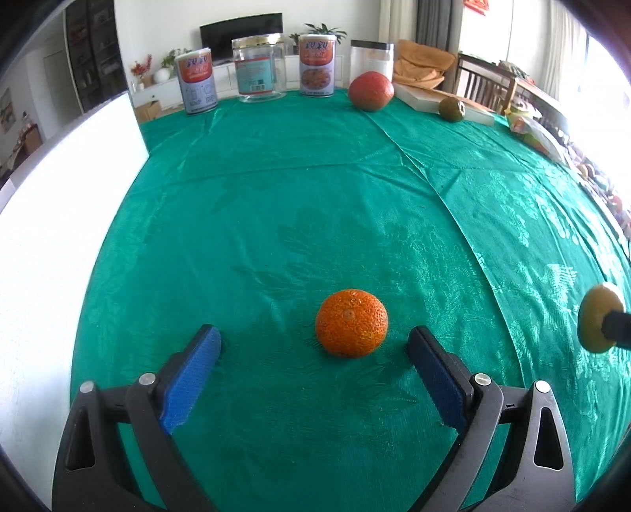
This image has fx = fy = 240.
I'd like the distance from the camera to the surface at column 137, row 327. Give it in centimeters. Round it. 12 cm, roughly.
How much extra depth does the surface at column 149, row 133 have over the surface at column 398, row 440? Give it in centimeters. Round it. Around 23 cm deeper.
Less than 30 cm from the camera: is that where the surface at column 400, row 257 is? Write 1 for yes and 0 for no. 1
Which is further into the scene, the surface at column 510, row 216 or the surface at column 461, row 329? It would be the surface at column 510, row 216.
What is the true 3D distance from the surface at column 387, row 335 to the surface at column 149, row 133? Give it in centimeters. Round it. I'd say 45 cm.
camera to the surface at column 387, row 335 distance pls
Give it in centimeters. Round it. Roughly 12 cm.
